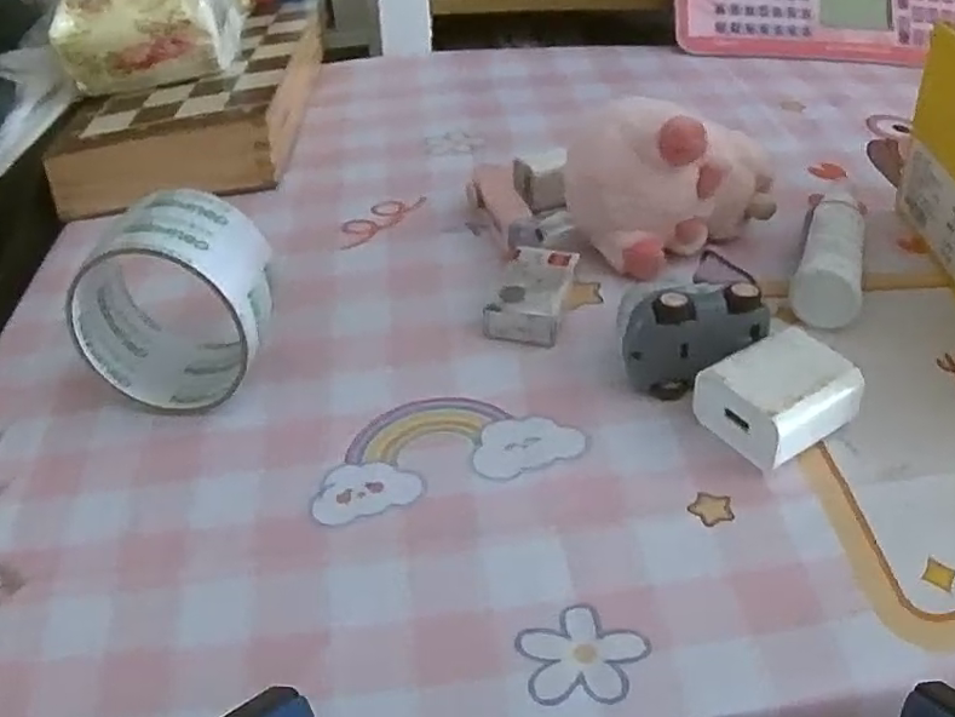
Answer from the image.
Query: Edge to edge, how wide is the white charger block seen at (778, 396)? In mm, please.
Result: Maybe 58 millimeters.
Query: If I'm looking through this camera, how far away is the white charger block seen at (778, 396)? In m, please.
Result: It's roughly 0.33 meters from the lens.
